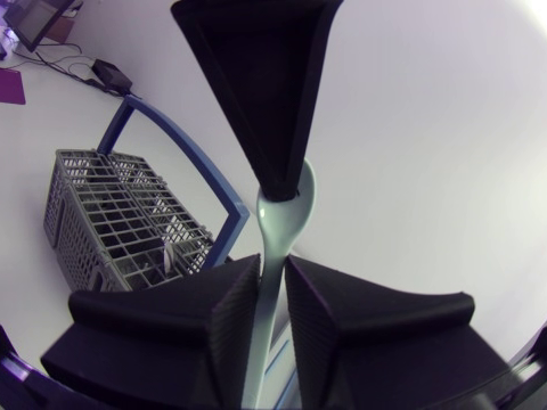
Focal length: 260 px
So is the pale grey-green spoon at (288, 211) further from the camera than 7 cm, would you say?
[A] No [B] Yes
[B]
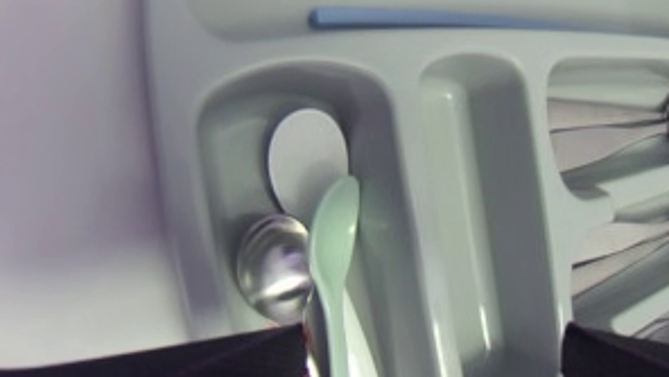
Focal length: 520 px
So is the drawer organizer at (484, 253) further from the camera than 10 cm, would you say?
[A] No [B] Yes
[B]
